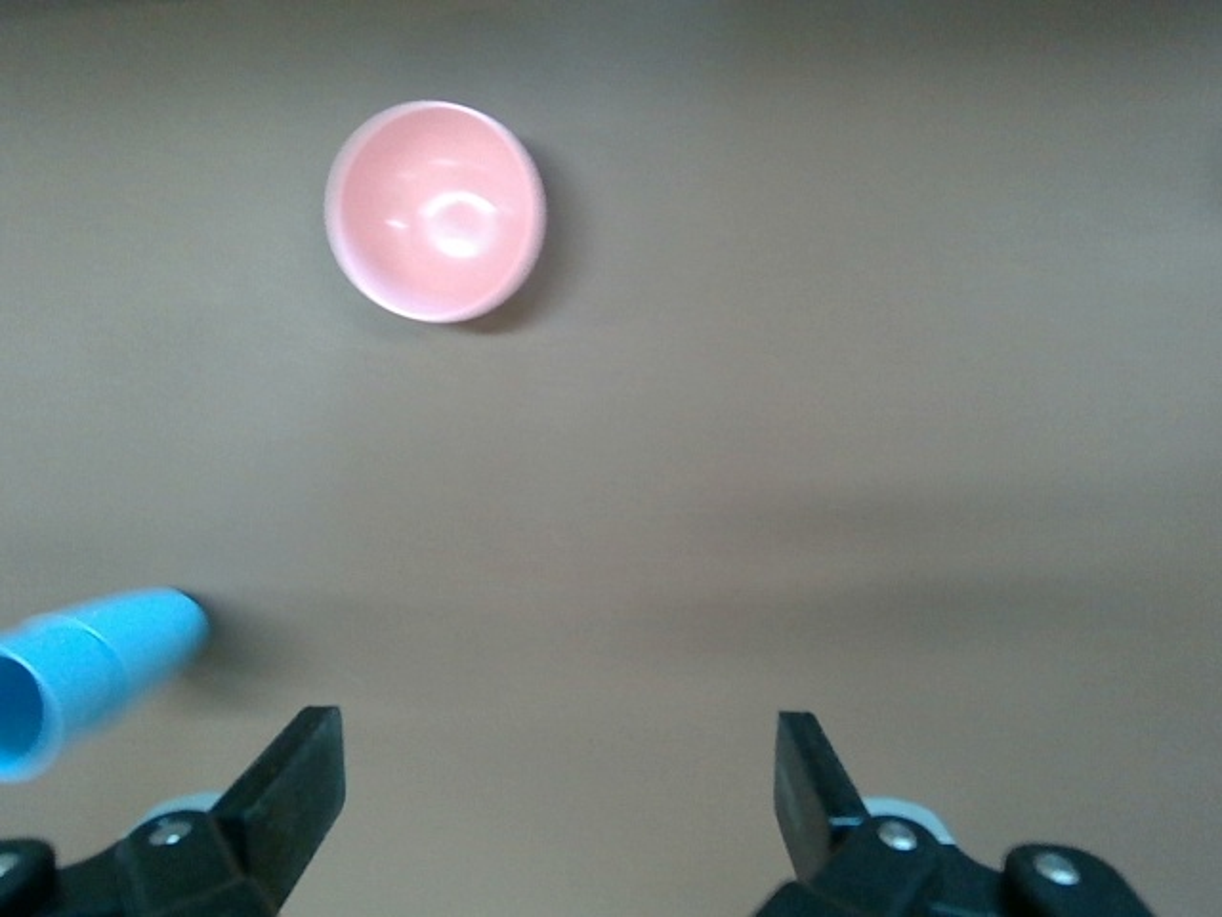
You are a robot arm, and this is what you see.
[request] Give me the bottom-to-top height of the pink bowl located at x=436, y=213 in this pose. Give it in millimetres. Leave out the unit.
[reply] 51
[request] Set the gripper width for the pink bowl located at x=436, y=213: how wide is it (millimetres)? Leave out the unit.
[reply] 138
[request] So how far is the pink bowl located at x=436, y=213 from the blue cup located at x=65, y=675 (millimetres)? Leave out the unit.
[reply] 363
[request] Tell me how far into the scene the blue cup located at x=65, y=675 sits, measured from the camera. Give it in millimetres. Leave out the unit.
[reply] 426
